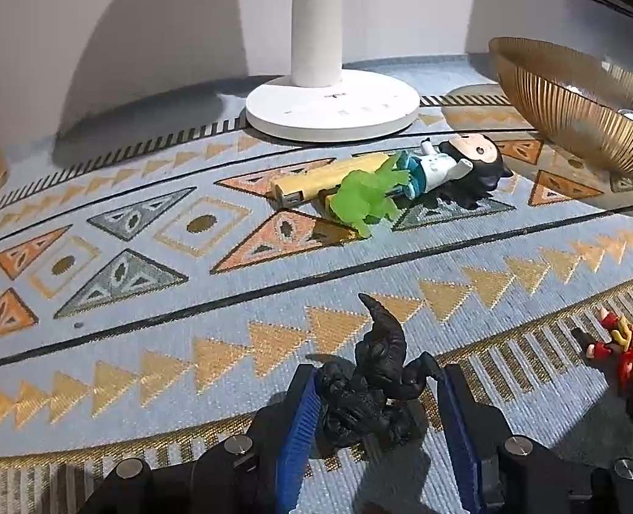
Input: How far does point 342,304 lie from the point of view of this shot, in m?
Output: about 0.170 m
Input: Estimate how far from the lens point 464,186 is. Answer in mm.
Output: about 233 mm
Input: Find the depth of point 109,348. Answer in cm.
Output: about 15.8 cm
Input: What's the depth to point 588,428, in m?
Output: about 0.111 m
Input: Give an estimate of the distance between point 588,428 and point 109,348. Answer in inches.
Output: about 8.6 in
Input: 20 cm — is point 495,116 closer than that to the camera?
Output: no
